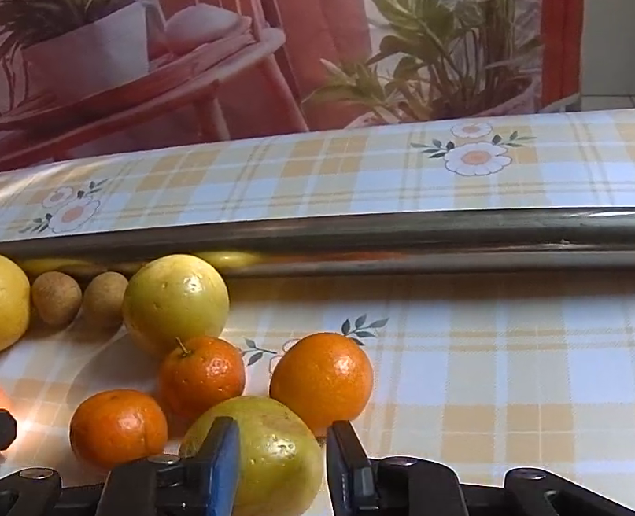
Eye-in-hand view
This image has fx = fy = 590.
Comparing pixel (173,376) with the yellow-green citrus at (267,470), the nearer to the camera is the yellow-green citrus at (267,470).
Looking through the camera, pixel (29,58) is about 55.8 cm away.
The camera is separated from pixel (54,361) by 27.6 cm.
Of pixel (522,140) and pixel (516,64), the more remote from the camera is pixel (516,64).
Of pixel (589,433) and pixel (257,213), the one sitting further away is pixel (257,213).
The actual distance between pixel (516,64) and the yellow-green citrus at (267,470) is close to 80.1 cm.
